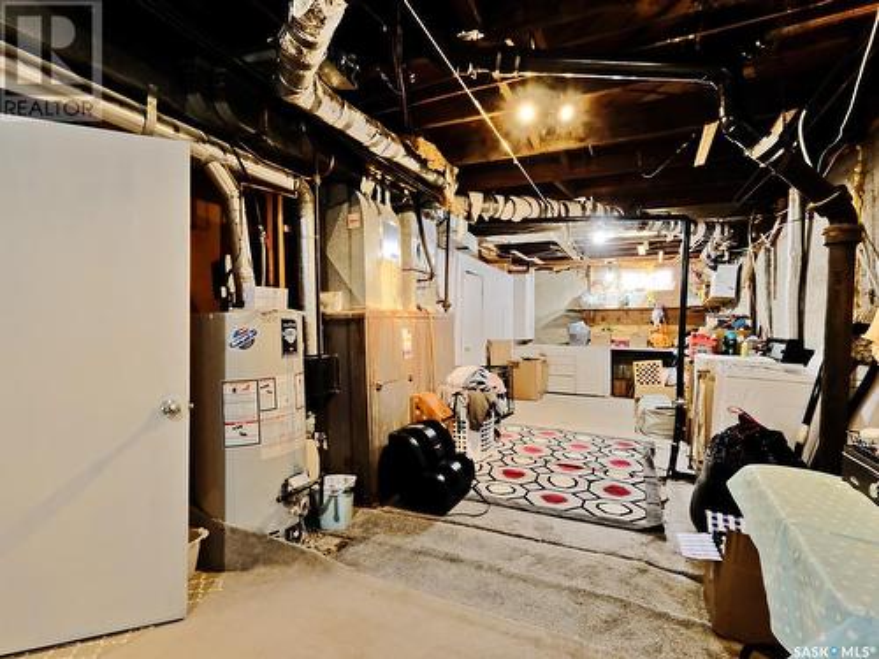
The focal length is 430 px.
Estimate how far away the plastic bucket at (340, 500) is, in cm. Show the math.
Edge pixels: (339, 474), (334, 533)
Real size ≈ 36.3 cm
Apparent size = √((339 − 334)² + (533 − 474)²) = 59 px
Depth = focal length × real size ÷ apparent size = 430 × 36.3 ÷ 59 = 264.6 cm
